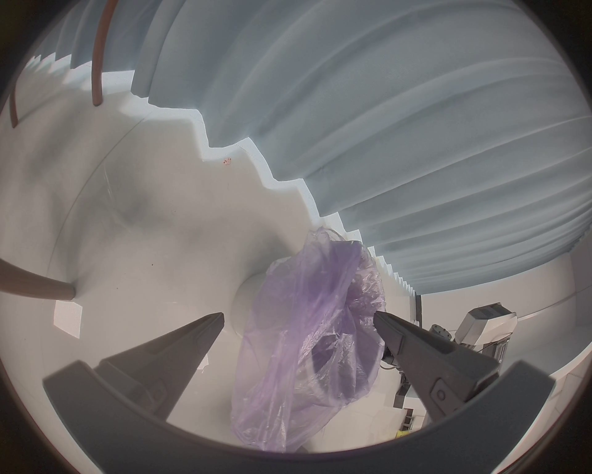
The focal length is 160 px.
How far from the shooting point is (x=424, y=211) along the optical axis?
544mm

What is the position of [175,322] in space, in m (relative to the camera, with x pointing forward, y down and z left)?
(0.226, 0.155, 0.216)

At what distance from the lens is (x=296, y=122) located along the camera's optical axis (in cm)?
33.6

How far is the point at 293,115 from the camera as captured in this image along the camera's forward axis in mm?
329

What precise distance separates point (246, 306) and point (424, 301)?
8.319ft

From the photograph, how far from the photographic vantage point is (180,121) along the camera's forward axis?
0.30 m

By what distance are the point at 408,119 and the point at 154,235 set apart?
2.042ft

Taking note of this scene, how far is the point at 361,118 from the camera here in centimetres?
26.1

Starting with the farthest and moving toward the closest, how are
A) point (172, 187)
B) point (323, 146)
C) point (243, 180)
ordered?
point (243, 180) → point (323, 146) → point (172, 187)

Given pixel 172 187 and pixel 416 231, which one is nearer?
pixel 172 187

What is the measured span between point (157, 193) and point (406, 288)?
2057 millimetres

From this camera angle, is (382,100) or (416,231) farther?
(416,231)

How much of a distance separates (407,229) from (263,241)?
60.5 cm

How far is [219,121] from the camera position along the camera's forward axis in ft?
0.86

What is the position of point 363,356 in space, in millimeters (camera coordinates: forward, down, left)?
(220, 203, -116)

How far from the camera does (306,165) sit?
42.8cm

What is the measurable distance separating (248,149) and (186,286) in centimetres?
39.4

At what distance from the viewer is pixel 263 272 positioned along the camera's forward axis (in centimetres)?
38.6

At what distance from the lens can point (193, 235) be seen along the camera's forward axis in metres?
0.29

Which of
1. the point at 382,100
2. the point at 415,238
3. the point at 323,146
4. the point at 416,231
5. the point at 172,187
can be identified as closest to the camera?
the point at 382,100

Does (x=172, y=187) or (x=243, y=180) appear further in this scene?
(x=243, y=180)

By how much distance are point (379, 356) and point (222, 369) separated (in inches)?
11.93

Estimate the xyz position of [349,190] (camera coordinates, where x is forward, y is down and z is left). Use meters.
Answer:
(0.465, -0.142, -0.164)
